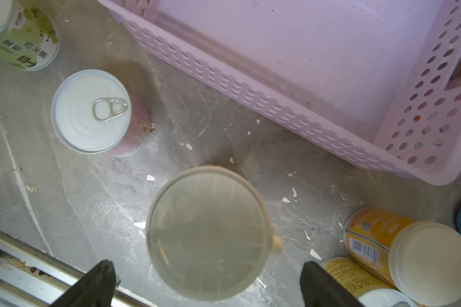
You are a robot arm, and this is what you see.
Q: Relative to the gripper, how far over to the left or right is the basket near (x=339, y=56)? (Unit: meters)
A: right 0.167 meters
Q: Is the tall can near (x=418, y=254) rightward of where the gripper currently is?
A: yes
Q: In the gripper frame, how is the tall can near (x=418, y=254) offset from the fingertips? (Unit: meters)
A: right 0.184 meters / down 0.059 meters / forward 0.058 meters
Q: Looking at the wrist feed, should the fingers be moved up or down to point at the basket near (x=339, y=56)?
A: up
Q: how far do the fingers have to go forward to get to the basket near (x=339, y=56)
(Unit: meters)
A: 0.215 meters
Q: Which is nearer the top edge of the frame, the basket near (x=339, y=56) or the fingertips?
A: the basket near (x=339, y=56)
